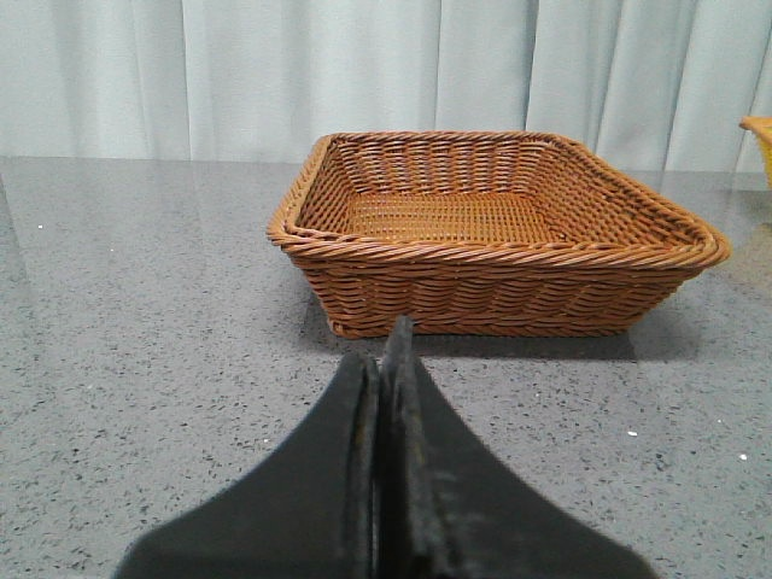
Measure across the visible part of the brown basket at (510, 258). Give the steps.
Real span ≈ 23.8 cm
Opposite edges: (269, 235), (717, 231)
Span in the image = √((717 − 269)² + (235 − 231)²) = 448 px
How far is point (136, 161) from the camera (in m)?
0.78
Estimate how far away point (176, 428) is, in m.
0.26
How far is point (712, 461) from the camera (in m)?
0.25
